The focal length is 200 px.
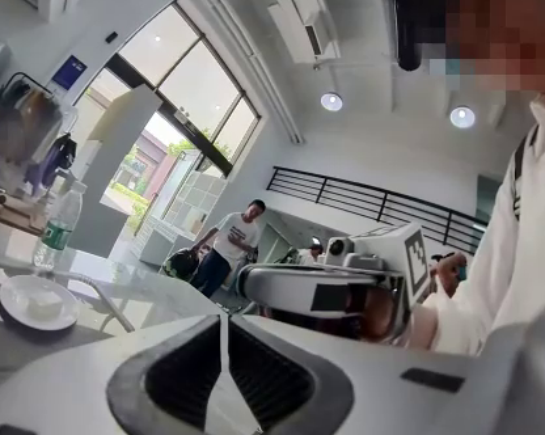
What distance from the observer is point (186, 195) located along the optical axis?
3366mm

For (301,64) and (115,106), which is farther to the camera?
(301,64)

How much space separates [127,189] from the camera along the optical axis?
3177 millimetres

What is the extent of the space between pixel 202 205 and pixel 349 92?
5052 millimetres

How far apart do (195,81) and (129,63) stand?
4.789 ft

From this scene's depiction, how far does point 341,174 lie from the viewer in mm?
5119

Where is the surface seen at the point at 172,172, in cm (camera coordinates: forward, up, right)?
(395.2, 103.7, -221.5)

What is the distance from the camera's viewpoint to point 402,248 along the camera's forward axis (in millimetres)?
167

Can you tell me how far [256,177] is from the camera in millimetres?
5355

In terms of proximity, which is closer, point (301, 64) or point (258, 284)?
point (258, 284)

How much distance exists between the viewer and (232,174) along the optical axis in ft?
15.60

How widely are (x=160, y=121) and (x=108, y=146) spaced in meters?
2.48

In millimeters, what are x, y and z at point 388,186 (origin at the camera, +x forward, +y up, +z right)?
(4582, 705, 2783)

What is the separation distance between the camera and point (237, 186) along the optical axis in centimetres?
486.3

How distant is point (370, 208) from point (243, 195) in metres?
3.11

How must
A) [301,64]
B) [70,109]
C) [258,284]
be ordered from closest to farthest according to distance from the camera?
[258,284] < [70,109] < [301,64]

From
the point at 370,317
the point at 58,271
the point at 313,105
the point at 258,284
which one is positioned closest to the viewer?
the point at 258,284

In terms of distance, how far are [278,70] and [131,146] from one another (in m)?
4.76

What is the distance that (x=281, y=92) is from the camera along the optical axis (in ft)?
16.13

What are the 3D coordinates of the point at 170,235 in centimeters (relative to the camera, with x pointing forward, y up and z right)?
(269.1, -28.0, -151.6)

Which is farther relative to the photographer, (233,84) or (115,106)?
(233,84)

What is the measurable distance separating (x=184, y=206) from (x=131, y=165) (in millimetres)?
1408

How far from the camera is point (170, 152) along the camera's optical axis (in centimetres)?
375.5
